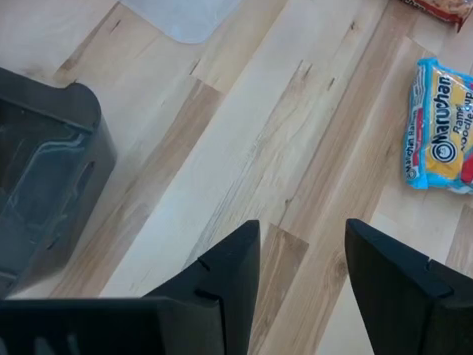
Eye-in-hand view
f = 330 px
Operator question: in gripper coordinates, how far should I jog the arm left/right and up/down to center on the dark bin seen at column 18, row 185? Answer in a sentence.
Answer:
Move the gripper 8.2in to the left and 1.4in down.
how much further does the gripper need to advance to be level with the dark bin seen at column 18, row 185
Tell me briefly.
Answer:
5.3in or so.
